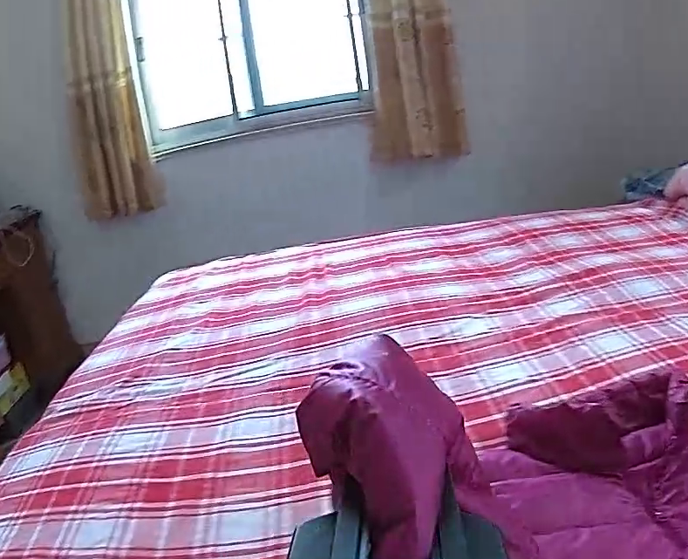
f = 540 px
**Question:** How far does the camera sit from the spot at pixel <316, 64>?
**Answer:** The depth of the spot at pixel <316, 64> is 2.10 metres.

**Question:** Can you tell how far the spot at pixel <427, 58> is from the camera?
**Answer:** Relative to the camera, the spot at pixel <427, 58> sits at a depth of 1.90 metres.

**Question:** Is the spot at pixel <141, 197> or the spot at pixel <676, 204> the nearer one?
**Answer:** For the spot at pixel <141, 197> versus the spot at pixel <676, 204>, closer to the camera is the spot at pixel <676, 204>.

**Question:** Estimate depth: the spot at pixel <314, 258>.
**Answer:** The distance from the camera to the spot at pixel <314, 258> comes out to 1.28 metres.

